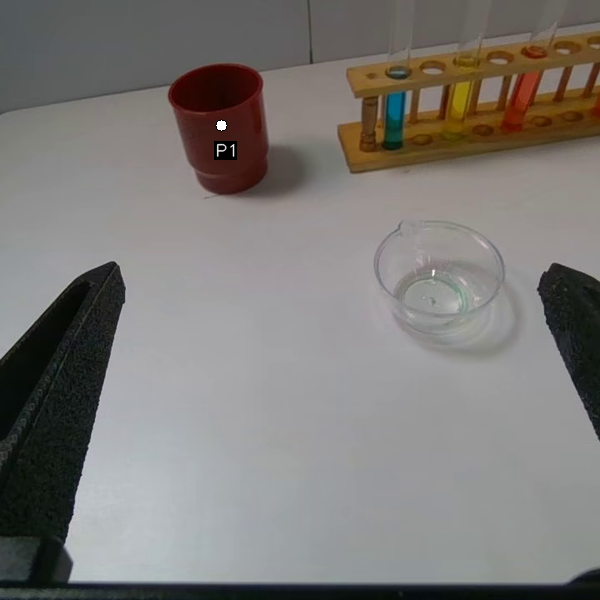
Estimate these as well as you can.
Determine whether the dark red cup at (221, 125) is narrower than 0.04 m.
No.
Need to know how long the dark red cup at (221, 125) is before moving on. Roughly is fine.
0.12 m.
